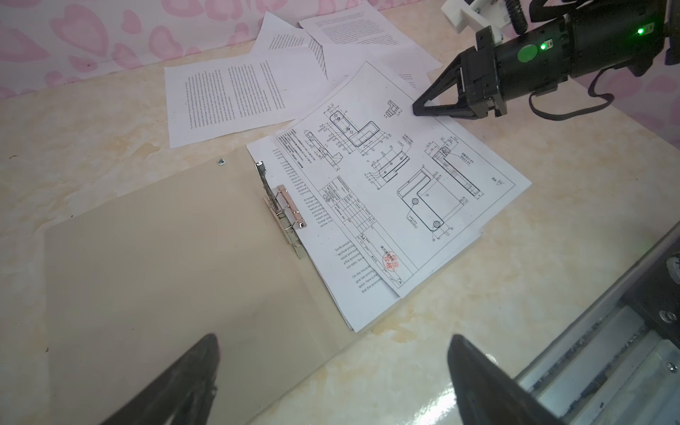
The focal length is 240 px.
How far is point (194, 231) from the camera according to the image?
30.9 centimetres

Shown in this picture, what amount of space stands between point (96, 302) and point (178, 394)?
29.3cm

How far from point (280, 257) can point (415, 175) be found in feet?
0.755

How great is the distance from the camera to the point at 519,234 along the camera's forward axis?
12.97 inches

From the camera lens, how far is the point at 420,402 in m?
0.235

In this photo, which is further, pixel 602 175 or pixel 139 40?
pixel 139 40

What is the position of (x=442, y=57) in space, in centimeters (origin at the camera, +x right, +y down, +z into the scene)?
(24.7, -32.5, 53.6)

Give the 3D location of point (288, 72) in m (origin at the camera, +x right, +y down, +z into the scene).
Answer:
(-0.090, -0.264, 0.483)

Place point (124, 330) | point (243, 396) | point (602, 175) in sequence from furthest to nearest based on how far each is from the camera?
point (602, 175) > point (124, 330) > point (243, 396)

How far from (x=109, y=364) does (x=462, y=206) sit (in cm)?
45.0

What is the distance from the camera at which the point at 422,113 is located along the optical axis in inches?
13.29

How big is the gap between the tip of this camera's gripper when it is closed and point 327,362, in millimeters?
181

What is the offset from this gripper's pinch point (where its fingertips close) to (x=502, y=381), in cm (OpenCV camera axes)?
(4.9, -0.5, -2.6)

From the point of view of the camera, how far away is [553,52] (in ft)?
0.759

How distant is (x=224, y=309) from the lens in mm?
267

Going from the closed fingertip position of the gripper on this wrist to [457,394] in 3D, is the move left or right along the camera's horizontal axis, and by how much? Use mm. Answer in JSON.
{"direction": "right", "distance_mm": 47}

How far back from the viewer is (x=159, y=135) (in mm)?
389

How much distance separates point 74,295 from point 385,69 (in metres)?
0.544

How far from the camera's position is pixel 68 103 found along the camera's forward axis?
414 millimetres

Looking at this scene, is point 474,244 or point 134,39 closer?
point 474,244

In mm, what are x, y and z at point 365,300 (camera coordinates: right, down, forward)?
(38, 97, 278)

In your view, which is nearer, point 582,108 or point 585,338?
point 585,338

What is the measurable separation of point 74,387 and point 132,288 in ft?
0.297

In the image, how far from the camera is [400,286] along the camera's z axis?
287 millimetres

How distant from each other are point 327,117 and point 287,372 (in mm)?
358

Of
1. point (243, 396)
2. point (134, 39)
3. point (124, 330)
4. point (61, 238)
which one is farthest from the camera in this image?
point (134, 39)

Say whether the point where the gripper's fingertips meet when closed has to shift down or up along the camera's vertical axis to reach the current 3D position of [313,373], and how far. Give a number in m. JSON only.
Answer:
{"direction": "down", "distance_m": 0.103}
